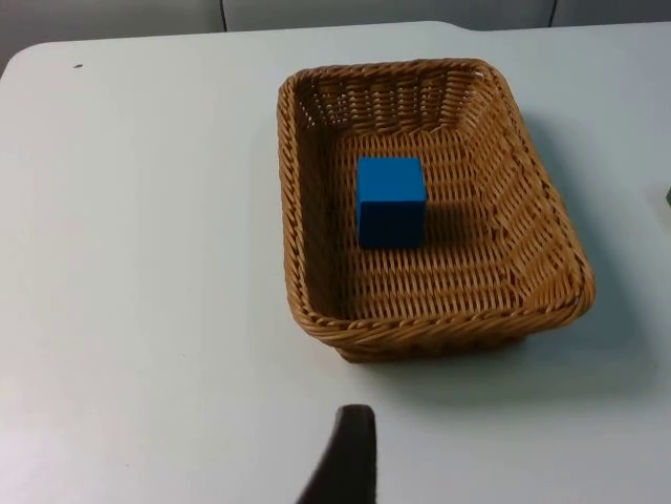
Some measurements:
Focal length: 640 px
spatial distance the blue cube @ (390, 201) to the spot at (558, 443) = 0.200 m
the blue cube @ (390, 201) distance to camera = 0.473 m
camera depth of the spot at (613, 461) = 0.409 m
